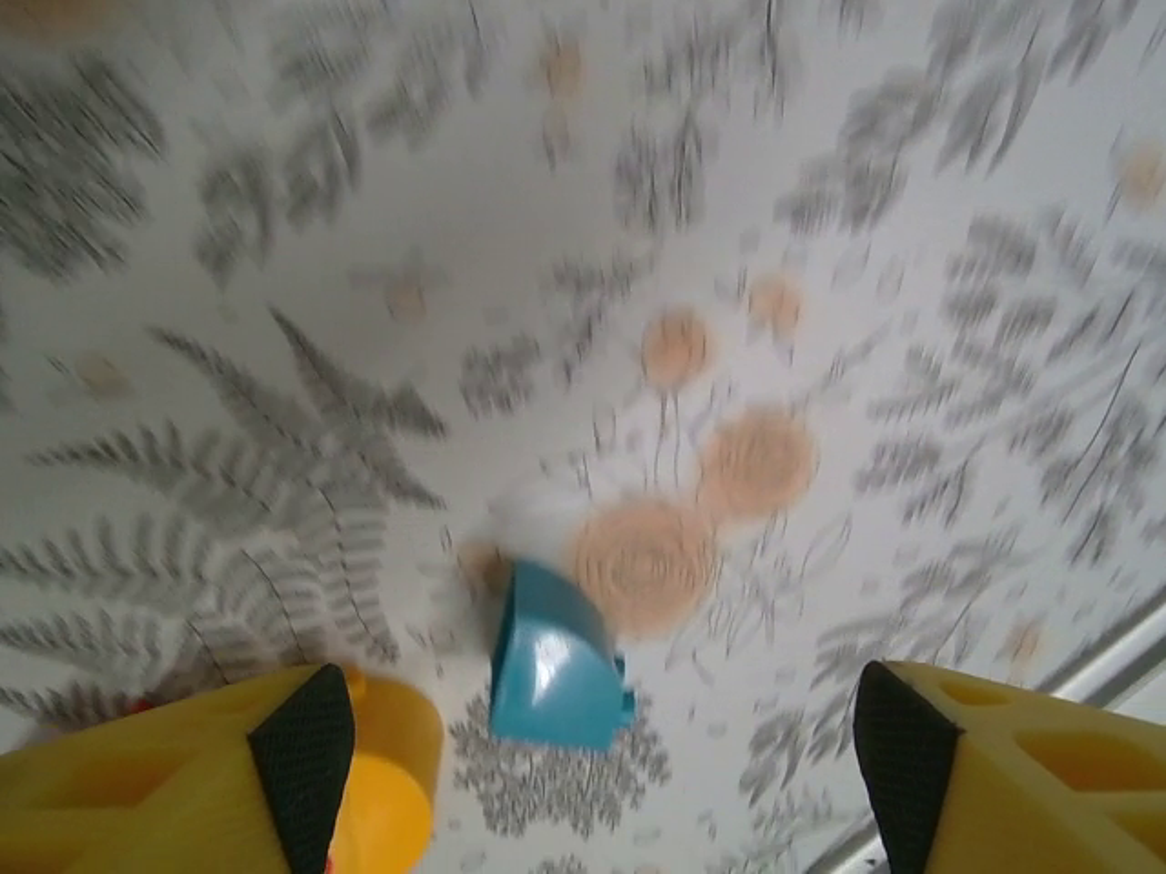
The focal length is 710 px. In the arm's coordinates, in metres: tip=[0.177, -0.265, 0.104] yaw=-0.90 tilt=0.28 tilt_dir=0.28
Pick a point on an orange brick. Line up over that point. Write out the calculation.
Orange brick: pixel (392, 774)
Where the gripper would land: (560, 506)
Error right in the picture ≈ -0.041 m
Error up in the picture ≈ -0.054 m
Picture right, in the arm's axes = (cos(yaw), sin(yaw)) = (cos(-0.90), sin(-0.90)) = (0.622, -0.783)
Picture up, in the arm's axes = (-sin(yaw), cos(yaw)) = (0.783, 0.622)
Move = error right × picture right + error up × picture up = -0.041 × (0.622, -0.783) + (-0.054) × (0.783, 0.622) = (-0.068, -0.001) m
Goal = tip + move = (0.177, -0.265) + (-0.068, -0.001) = (0.109, -0.266) m
Length of the move = √((-0.068)² + (-0.001)²) = 0.068 m
Lined up before the move (within 0.02 m)? 0.068 ≥ 0.02, so no
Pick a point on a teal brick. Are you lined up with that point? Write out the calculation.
Teal brick: pixel (551, 661)
Where the gripper would land: (560, 506)
Error right in the picture ≈ -0.005 m
Error up in the picture ≈ -0.027 m
Picture right, in the arm's axes = (cos(yaw), sin(yaw)) = (cos(-0.90), sin(-0.90)) = (0.622, -0.783)
Picture up, in the arm's axes = (-sin(yaw), cos(yaw)) = (0.783, 0.622)
Move = error right × picture right + error up × picture up = -0.005 × (0.622, -0.783) + (-0.027) × (0.783, 0.622) = (-0.024, -0.013) m
Goal = tip + move = (0.177, -0.265) + (-0.024, -0.013) = (0.153, -0.278) m
Length of the move = √((-0.024)² + (-0.013)²) = 0.027 m
Lined up (within 0.02 m)? 0.027 ≥ 0.02, so no
